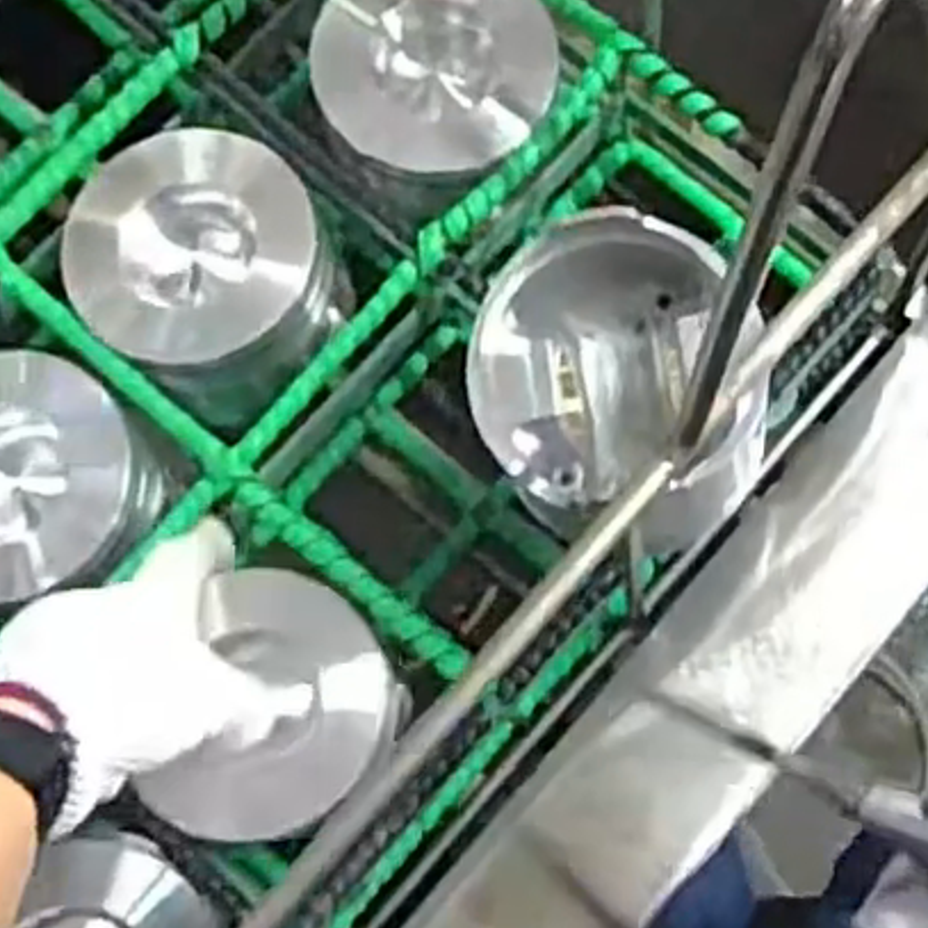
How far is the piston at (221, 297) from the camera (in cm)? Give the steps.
Edges: (96, 171), (314, 352)
Actual size ≈ 13.2 cm
Apparent size = √((314 - 96)² + (352 - 171)²) = 283 px
Focal length ≈ 1400 px
Distance from the camera = focal length × actual size / apparent size = 1400 × 13.2 / 283 = 65.3 cm
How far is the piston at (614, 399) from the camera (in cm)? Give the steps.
Edges: (652, 215), (652, 556)
Actual size ≈ 13.6 cm
Apparent size = 556 - 215 = 341 px
Distance from the camera = focal length × actual size / apparent size = 1400 × 13.6 / 341 = 55.8 cm
